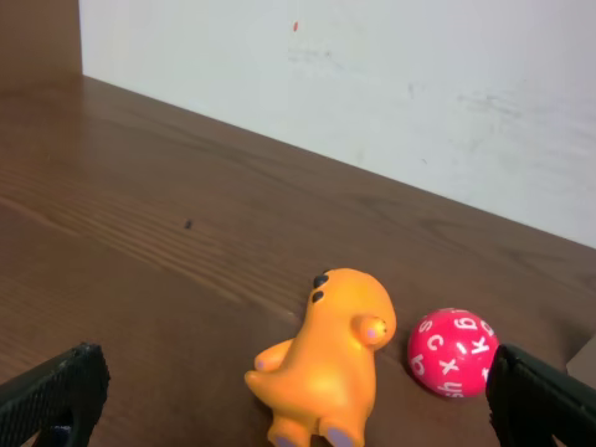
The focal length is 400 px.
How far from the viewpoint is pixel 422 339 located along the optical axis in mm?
295

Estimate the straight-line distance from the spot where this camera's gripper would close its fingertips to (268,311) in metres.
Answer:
0.25

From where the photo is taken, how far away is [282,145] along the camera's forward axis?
2.040 ft

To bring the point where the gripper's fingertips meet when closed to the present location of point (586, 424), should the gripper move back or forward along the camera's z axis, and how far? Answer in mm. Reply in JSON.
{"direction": "back", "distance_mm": 31}

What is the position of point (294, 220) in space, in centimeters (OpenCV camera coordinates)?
(-0.4, -0.4, 46.1)

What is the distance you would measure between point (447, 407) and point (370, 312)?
99mm

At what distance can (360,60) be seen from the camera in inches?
21.46

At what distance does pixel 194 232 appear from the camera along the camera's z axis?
401 millimetres

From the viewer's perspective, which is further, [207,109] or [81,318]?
[207,109]

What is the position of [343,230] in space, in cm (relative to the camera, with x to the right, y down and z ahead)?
(5.2, 0.8, 46.7)

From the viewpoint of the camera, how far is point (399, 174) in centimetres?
60.7

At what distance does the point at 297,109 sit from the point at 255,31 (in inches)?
4.83

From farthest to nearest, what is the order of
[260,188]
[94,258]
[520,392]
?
1. [260,188]
2. [94,258]
3. [520,392]

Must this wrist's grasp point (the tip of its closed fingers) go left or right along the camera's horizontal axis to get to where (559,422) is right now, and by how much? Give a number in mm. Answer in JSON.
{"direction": "right", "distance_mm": 49}

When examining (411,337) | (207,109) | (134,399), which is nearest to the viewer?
(134,399)

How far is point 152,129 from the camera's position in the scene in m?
0.57

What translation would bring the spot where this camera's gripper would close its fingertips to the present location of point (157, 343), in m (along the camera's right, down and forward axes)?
(-0.099, 0.052, 0.191)

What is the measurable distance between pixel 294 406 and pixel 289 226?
0.811 feet

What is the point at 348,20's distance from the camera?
52.6cm

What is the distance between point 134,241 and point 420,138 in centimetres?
40.5

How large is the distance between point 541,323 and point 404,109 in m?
0.32

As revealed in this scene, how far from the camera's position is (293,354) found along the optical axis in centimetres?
23.8

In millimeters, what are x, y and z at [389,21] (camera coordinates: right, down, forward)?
(116, -257, 514)

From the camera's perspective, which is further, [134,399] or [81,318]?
[81,318]

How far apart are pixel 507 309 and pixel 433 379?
175 millimetres

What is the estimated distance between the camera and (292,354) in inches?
9.39

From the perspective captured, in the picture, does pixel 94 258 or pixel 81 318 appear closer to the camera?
pixel 81 318
